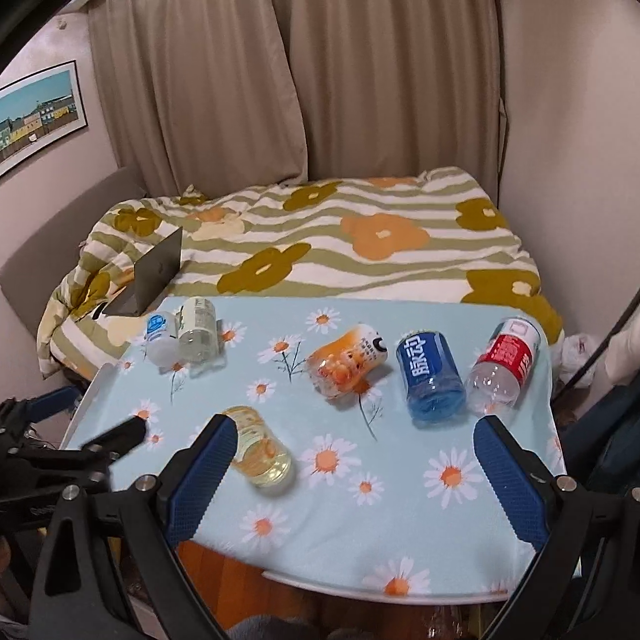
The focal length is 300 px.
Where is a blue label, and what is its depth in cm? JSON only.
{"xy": [419, 354], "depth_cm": 32.3}
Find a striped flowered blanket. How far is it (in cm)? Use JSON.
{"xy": [430, 239], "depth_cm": 91.0}
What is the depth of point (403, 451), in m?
0.308
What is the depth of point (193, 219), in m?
1.154
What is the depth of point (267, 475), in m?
0.277
